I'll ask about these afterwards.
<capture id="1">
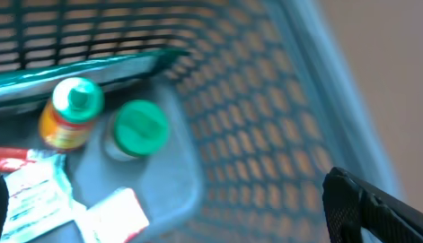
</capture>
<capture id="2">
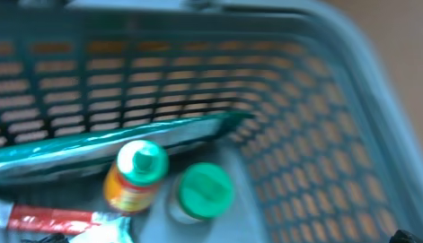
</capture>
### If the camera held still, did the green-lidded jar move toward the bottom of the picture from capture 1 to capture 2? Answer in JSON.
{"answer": "yes"}

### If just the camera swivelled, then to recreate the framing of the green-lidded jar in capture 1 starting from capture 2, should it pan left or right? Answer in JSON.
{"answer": "right"}

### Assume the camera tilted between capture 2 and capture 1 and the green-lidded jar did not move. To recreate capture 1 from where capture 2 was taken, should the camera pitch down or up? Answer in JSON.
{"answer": "down"}

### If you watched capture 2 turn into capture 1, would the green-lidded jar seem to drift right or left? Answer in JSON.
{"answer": "left"}

